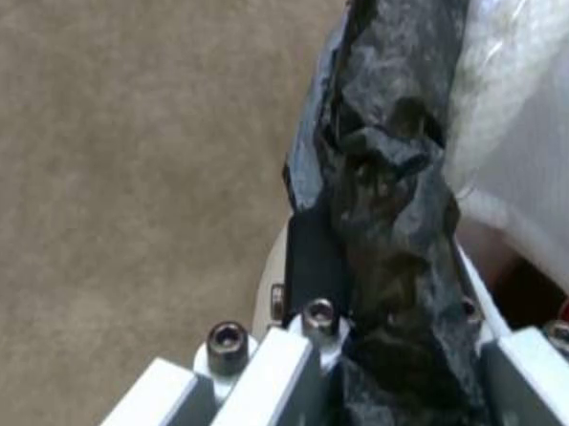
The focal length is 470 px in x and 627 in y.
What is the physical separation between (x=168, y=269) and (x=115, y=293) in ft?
0.152

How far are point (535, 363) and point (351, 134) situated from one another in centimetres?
5.3

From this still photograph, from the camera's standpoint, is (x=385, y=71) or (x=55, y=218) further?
(x=55, y=218)

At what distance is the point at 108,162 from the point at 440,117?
0.400 m

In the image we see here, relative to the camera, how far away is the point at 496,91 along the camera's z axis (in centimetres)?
12.2

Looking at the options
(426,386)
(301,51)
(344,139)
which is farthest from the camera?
(301,51)

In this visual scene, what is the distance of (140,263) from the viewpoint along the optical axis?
0.424 meters

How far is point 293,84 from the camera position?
51.4 cm

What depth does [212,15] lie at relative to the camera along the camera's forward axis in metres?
0.529

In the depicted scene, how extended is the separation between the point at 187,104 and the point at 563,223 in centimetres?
38.8

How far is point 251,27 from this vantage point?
53.1 cm

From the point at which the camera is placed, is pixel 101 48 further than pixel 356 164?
Yes

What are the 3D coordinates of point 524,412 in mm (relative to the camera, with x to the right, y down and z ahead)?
(41, 25, 76)

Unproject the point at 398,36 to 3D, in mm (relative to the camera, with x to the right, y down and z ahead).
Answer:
(28, -32, 111)

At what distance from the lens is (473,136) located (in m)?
0.127

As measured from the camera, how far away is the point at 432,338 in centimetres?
8.7

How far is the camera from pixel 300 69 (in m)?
0.523

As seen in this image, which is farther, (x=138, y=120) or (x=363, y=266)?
(x=138, y=120)

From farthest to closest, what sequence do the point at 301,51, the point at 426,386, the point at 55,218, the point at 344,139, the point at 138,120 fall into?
the point at 301,51
the point at 138,120
the point at 55,218
the point at 344,139
the point at 426,386

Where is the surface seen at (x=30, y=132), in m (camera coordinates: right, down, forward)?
(-0.237, -0.057, 0.452)

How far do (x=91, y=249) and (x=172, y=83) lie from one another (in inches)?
6.00

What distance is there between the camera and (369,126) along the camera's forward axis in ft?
0.350

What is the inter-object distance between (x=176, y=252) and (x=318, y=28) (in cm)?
26.3
